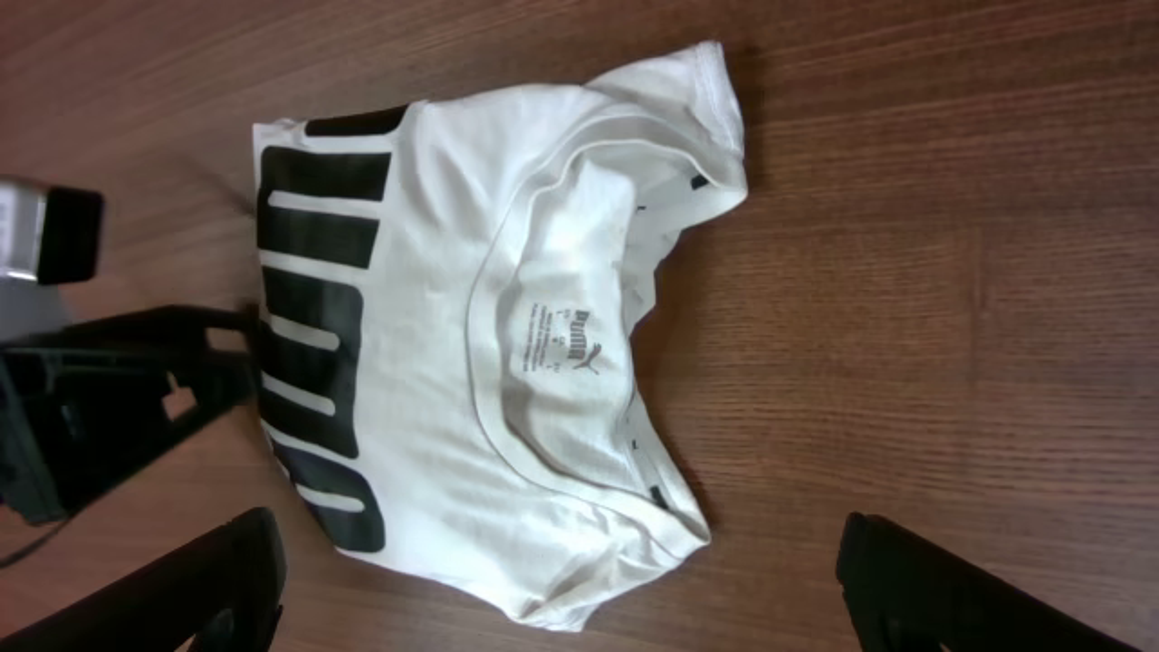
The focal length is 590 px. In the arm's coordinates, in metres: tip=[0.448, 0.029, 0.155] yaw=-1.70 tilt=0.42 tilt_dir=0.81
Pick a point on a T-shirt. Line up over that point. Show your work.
T-shirt: pixel (473, 218)
Going straight down, the gripper lands at: (709, 340)
Gap right in the image ≈ -0.093 m
Gap up in the image ≈ 0.050 m
Image right, in the arm's axes = (cos(yaw), sin(yaw)) = (cos(-1.70), sin(-1.70)) = (-0.129, -0.992)
Image up, in the arm's axes = (-sin(yaw), cos(yaw)) = (0.992, -0.129)
Move = gap right × image right + gap up × image up = -0.093 × (-0.129, -0.992) + 0.050 × (0.992, -0.129) = (0.062, 0.086) m
Target = tip + move = (0.448, 0.029) + (0.062, 0.086) = (0.510, 0.115) m
Length of the move = √(0.062² + 0.086²) = 0.106 m
Lined up to begin with (within 0.02 m)? 0.106 ≥ 0.02, so no
